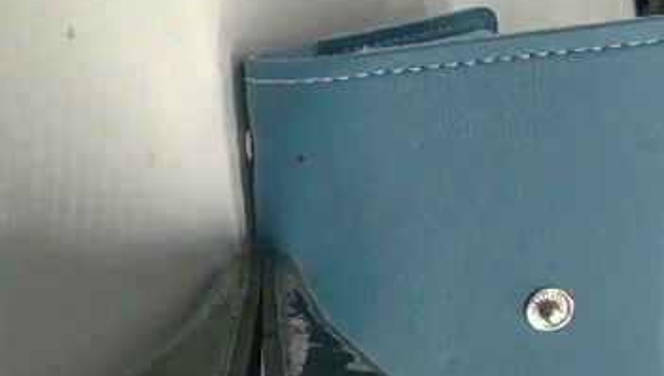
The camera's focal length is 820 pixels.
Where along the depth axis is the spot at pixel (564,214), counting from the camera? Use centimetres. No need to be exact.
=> 14 cm
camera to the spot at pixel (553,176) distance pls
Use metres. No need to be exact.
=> 0.14 m
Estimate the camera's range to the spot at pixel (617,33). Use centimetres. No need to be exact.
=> 14 cm
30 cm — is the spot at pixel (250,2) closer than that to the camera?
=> Yes
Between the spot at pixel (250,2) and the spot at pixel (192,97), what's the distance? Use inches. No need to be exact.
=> 1 in
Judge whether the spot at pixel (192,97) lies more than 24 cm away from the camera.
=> No
